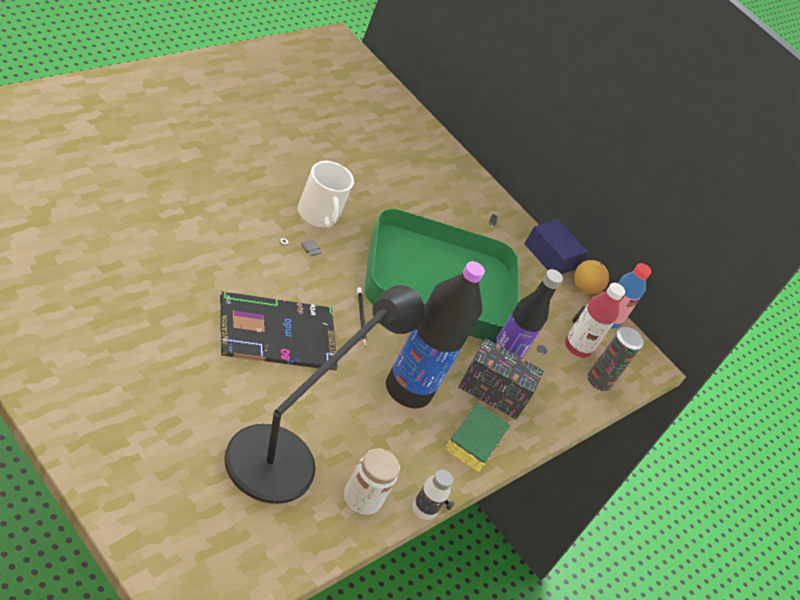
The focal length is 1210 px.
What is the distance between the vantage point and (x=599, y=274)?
2.412 meters

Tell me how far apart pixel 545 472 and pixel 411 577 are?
413 millimetres

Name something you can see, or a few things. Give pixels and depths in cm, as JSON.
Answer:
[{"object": "bottle", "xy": [595, 322], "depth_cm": 225.3}, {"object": "jar", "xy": [371, 481], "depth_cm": 184.1}]

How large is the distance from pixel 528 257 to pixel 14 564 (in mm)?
1286

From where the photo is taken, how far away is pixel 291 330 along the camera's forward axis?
2.098 meters

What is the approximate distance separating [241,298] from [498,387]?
0.477 metres

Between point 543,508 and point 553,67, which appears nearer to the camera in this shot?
point 553,67

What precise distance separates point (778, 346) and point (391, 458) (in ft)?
8.274

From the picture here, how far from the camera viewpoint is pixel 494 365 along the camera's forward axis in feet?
6.909

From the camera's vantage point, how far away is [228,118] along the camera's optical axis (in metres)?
2.444

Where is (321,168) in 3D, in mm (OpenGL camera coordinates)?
(-150, 252, -2309)

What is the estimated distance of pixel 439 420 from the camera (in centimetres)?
208.7

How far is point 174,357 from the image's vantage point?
198.3 centimetres

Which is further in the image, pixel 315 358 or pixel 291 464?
pixel 315 358

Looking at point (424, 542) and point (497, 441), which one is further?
point (424, 542)

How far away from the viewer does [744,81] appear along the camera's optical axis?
222.4cm

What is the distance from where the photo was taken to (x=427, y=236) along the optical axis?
2401mm

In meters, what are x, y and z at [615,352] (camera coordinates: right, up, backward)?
(0.394, -0.096, -2.204)
